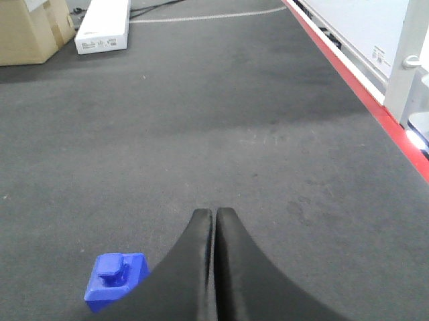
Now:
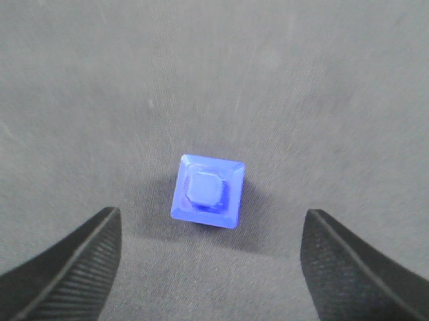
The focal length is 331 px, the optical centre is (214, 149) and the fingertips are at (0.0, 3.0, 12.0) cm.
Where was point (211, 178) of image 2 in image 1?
[115, 256]
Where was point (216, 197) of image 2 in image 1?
[118, 266]
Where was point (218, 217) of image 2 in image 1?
[122, 290]
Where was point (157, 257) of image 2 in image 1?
out of view
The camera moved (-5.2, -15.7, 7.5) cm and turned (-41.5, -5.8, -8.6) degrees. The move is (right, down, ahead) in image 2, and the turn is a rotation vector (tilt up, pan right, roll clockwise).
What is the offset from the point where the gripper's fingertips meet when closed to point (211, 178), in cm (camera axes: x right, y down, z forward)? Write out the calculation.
Same point in image 1: (115, 256)
Lens distortion: small
With the camera's turn undone = (115, 256) rotated by (41.5, 5.8, 8.6) degrees = (152, -9)
Parallax in y = -9 - 178 = -187 px
Pixels from centre = -9 - 149 = -158 px
Depth = (focal length × move down - pixels from centre × move ahead) / parallax = (331 × (-15.7) - (-158) × 7.5) / (-187) = (-5196.7 - (-1185)) / (-187) = -4011.7 / (-187) = 21.5 cm
Right of the camera = (x - centre x) × depth / focal length = (211 - 214) × 21.5 / 331 = -0.2 cm
Down from the camera = (y - centre y) × depth / focal length = (178 - 149) × 21.5 / 331 = 1.9 cm
From the fingertips = (right, down, depth) - fingertips = (-0.2, 1.9, 21.5) - (0.0, 3.0, 12.0) = (-0.2, -1.1, 9.5) cm
Between the fingers? no
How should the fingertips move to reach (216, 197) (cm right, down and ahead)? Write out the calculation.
Same point in image 1: (118, 266)
Lens distortion: small
With the camera's turn undone = (118, 266) rotated by (41.5, 5.8, 8.6) degrees = (155, 2)
Parallax in y = 2 - 197 = -195 px
Pixels from centre = 2 - 149 = -147 px
Depth = (focal length × move down - pixels from centre × move ahead) / parallax = (331 × (-15.7) - (-147) × 7.5) / (-195) = (-5196.7 - (-1102.5)) / (-195) = -4094.2 / (-195) = 21.0 cm
Right of the camera = (x - centre x) × depth / focal length = (216 - 214) × 21.0 / 331 = 0.1 cm
Down from the camera = (y - centre y) × depth / focal length = (197 - 149) × 21.0 / 331 = 3.0 cm
From the fingertips = (right, down, depth) - fingertips = (0.1, 3.0, 21.0) - (0.0, 3.0, 12.0) = (0.1, 0.0, 9.0) cm
Between the fingers? no
